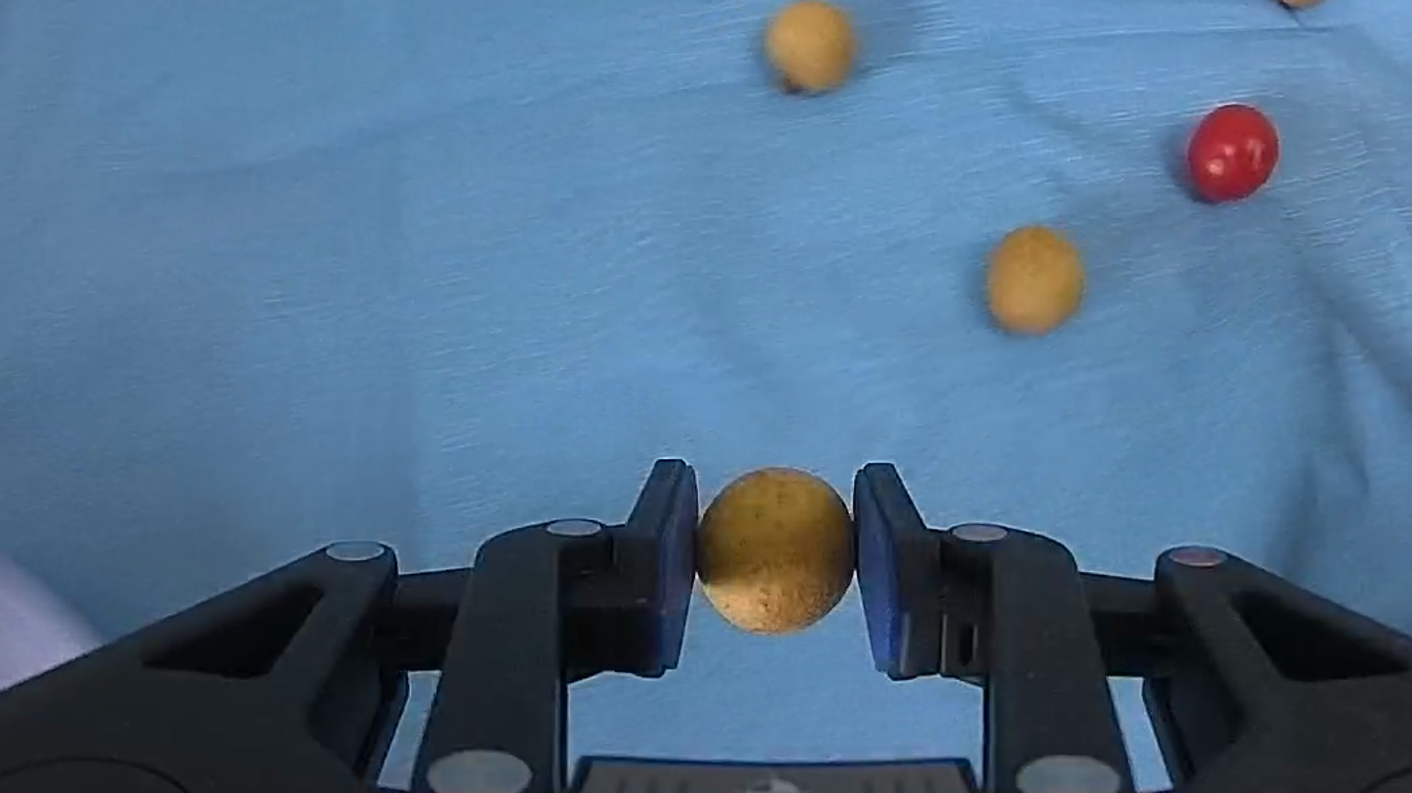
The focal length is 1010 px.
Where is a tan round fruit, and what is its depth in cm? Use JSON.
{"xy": [774, 575], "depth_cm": 12.7}
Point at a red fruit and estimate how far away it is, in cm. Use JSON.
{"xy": [1230, 152], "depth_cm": 27.2}
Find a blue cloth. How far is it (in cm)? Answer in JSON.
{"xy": [270, 221], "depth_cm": 25.5}
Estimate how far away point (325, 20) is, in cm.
28.9
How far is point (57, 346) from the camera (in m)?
0.227
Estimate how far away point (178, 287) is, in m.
0.242
